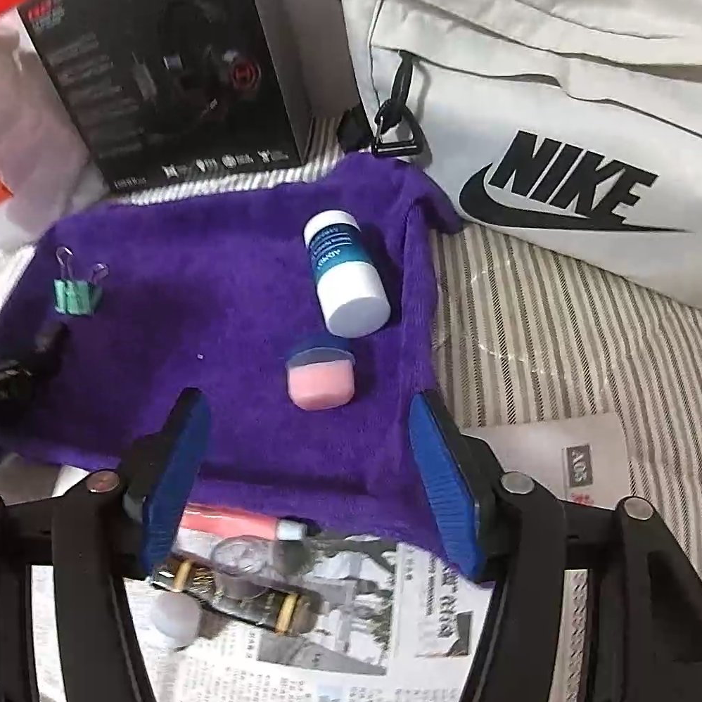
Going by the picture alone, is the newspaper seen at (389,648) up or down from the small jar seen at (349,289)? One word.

down

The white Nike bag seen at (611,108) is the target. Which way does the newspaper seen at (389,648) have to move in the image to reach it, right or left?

right

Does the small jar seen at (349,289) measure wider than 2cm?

yep

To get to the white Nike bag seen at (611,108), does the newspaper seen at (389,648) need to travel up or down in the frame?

up

